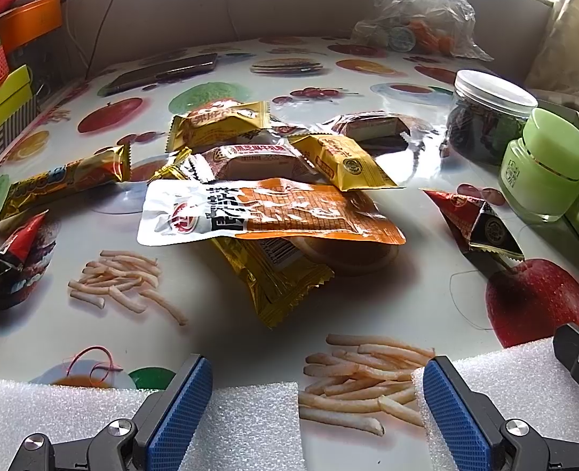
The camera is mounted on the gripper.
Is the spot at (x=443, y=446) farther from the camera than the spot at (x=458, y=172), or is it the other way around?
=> The spot at (x=458, y=172).
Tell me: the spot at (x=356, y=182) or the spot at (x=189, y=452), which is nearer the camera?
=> The spot at (x=189, y=452).
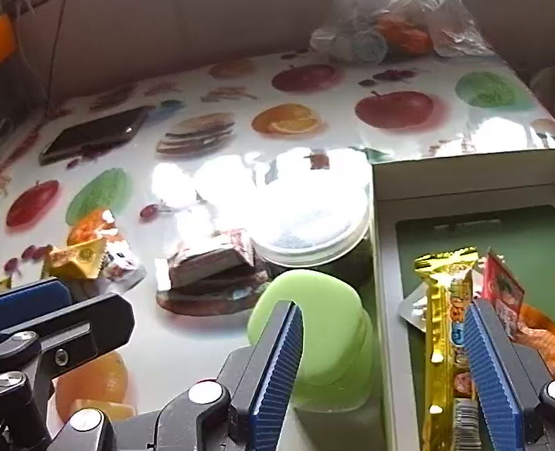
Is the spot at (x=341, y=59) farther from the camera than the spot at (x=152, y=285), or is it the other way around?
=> The spot at (x=341, y=59).
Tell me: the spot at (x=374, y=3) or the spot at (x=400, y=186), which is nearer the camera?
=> The spot at (x=400, y=186).
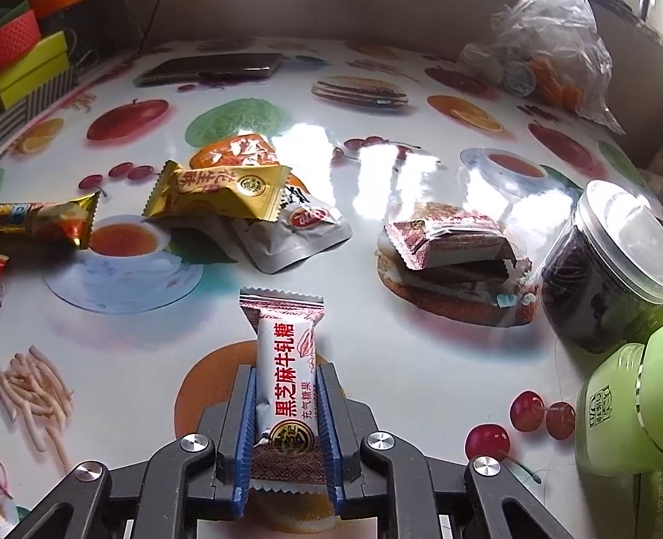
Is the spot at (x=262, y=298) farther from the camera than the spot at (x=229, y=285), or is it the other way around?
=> The spot at (x=229, y=285).
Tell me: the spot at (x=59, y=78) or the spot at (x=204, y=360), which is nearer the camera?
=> The spot at (x=204, y=360).
